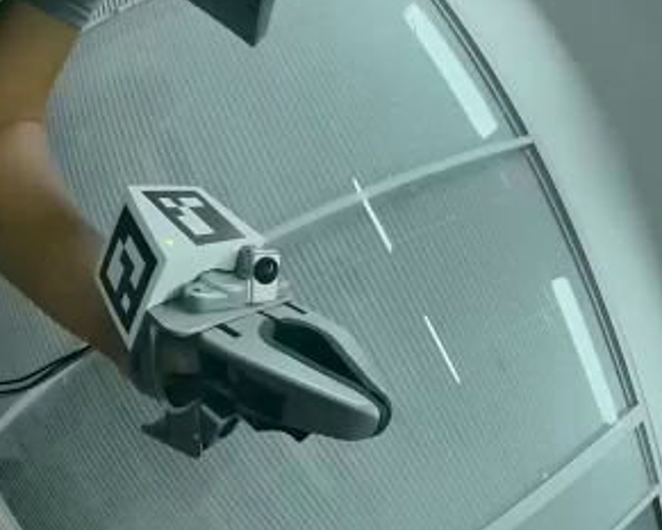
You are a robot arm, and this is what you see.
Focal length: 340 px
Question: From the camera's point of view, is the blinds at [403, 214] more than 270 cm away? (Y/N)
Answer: N

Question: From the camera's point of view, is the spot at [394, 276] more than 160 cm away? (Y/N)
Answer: N

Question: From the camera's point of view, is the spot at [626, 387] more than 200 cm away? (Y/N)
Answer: N

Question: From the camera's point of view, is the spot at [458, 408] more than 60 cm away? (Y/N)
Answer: Y

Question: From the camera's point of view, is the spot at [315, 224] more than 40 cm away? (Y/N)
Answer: Y

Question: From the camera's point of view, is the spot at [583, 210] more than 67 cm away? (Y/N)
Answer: Y

